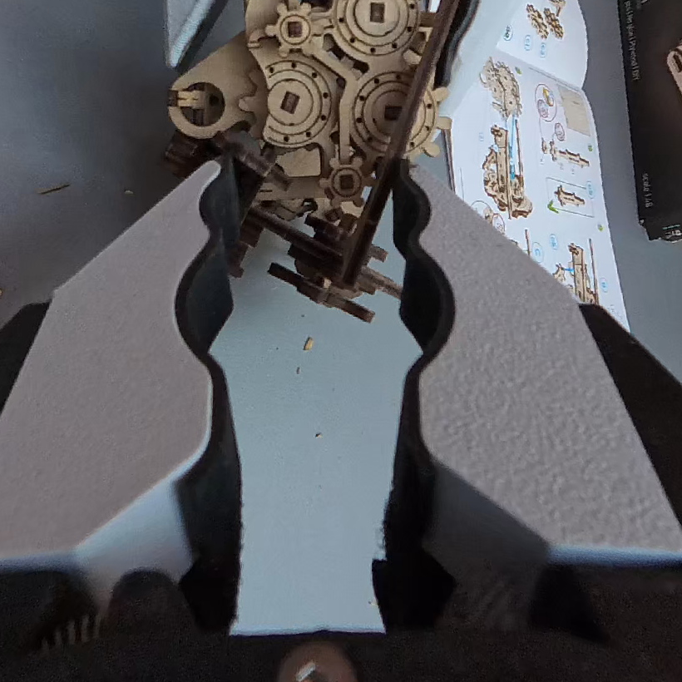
How far back from the lens is the spot at (214, 66)? Answer in millimeters.

140

How far off is the spot at (501, 93) from the spot at (214, 66)? Answer in millimeters.

205

Which of these is closer to the viewer: the spot at (606, 342) or the spot at (501, 93)?

spot at (606, 342)

At what distance from the camera does the spot at (383, 173) appear? Answer in millimeters.

135

i need the depth for the spot at (256, 572)
Answer in millimeters.

193

please estimate depth for the spot at (538, 302)
Answer in millimeters.

95

